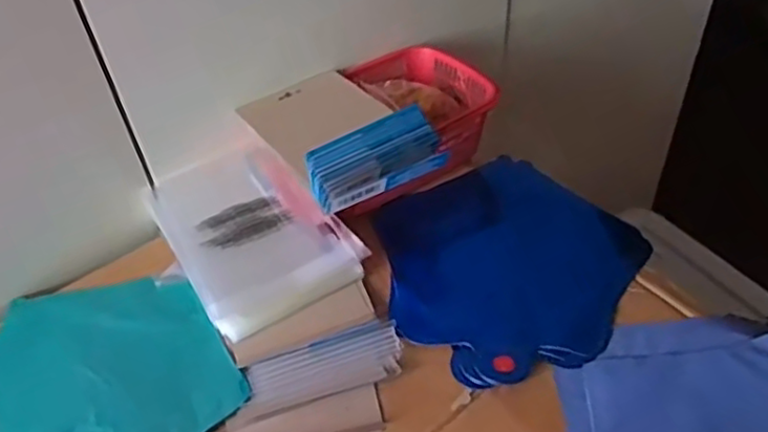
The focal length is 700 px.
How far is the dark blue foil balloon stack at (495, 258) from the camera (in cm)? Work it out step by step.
Endpoints: (384, 246), (652, 246)
Real size ≈ 23.7 cm
Apparent size = 652 - 384 = 268 px
Distance = focal length × real size / apparent size = 700 × 23.7 / 268 = 61.9 cm
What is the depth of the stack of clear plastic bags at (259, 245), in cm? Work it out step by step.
Endpoints: (216, 158), (301, 309)
Real size ≈ 15.9 cm
Apparent size = √((301 - 216)² + (309 - 158)²) = 173 px
Distance = focal length × real size / apparent size = 700 × 15.9 / 173 = 64.3 cm
